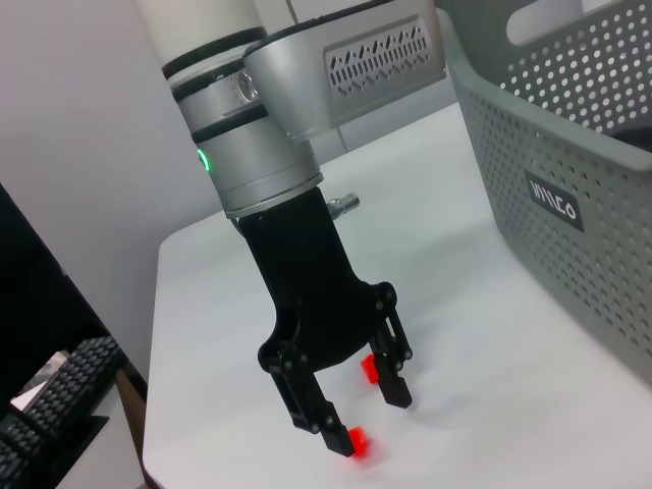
Input: Where in the image do you see a small red block, and how far from the camera (in cm)?
Output: (358, 442), 37.8 cm
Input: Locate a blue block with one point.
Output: I can't find the blue block in this picture.
Input: How far away from the viewer does point (478, 69) sit? Give it in cm.
Output: Maybe 48.9 cm.
